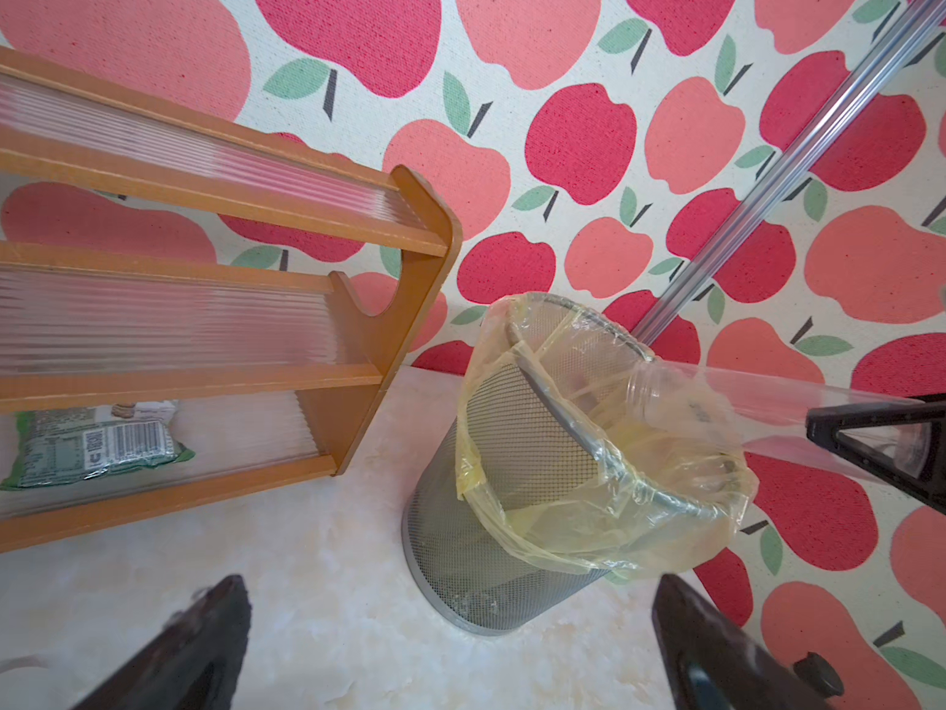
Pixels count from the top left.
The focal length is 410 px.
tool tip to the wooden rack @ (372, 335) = 315 mm
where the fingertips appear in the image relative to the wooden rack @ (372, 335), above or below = below
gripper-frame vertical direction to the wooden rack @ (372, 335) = down
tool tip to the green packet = 389 mm
